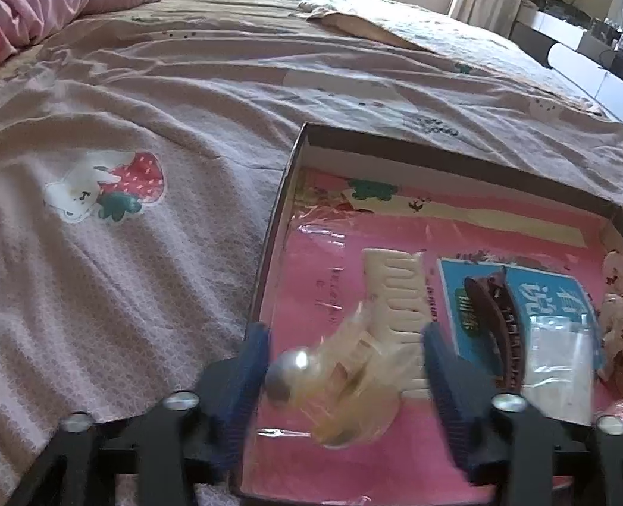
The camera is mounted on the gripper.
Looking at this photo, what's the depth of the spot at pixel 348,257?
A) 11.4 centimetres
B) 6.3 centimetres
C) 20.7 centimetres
C
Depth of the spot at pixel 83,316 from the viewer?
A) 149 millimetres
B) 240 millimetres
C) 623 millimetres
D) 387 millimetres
A
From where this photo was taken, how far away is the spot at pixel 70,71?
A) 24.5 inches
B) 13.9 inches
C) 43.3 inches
B
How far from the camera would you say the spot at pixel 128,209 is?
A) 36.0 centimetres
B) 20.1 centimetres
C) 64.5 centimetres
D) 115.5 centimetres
B
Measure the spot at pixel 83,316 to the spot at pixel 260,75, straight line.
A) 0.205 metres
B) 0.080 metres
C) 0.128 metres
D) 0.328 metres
D
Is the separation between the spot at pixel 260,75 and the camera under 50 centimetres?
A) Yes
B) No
A
